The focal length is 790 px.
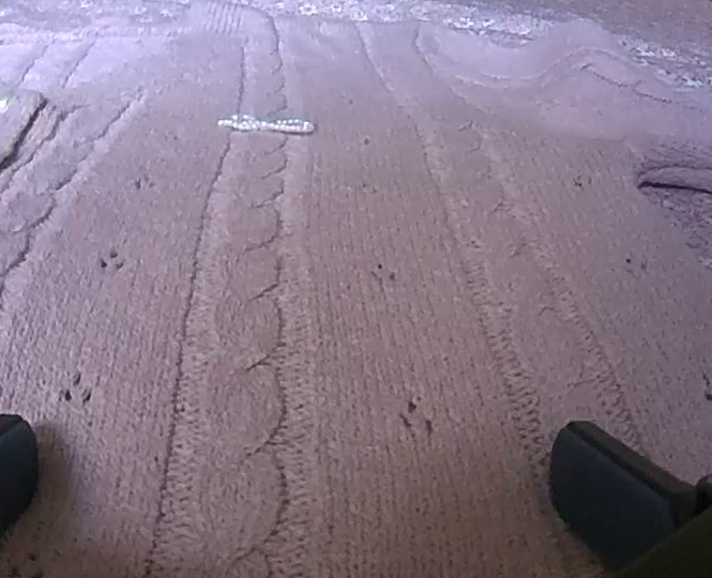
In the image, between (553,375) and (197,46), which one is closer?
(553,375)

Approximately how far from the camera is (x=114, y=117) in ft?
0.954

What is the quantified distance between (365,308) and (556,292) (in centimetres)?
4.9

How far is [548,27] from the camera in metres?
0.449

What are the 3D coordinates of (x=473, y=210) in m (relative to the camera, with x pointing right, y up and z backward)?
(0.034, 0.023, -0.231)

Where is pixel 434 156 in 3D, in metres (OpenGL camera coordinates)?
(0.027, 0.044, -0.267)

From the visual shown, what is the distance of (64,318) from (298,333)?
0.052m

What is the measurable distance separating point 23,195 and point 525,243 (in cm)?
14.7

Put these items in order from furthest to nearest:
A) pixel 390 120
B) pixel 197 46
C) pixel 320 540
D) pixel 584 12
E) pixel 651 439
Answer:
pixel 584 12, pixel 197 46, pixel 390 120, pixel 651 439, pixel 320 540

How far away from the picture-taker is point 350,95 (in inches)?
12.71

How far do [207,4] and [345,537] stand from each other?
41.3 centimetres

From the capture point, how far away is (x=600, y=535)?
0.114 metres

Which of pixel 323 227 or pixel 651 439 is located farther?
pixel 323 227

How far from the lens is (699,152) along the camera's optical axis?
0.964 feet

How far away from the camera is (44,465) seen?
0.434 ft

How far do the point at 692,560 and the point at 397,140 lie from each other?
0.725 ft

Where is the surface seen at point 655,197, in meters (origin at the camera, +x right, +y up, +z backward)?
(0.100, 0.029, -0.252)

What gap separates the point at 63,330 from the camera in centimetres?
16.7

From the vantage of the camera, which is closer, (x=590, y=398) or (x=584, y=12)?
(x=590, y=398)

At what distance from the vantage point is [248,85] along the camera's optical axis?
0.335m

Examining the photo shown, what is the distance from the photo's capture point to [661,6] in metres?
0.648

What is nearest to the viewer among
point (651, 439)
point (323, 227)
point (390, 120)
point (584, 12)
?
point (651, 439)
